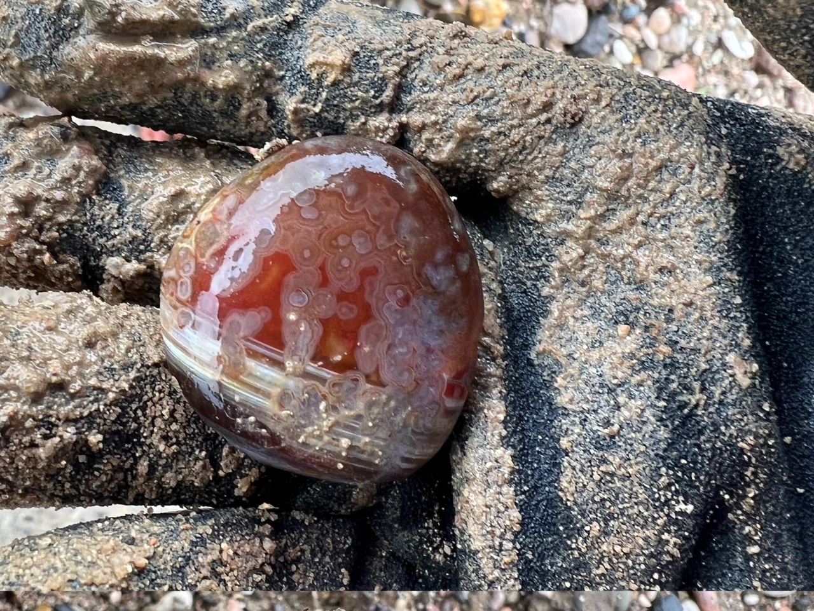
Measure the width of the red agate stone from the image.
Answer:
39 millimeters
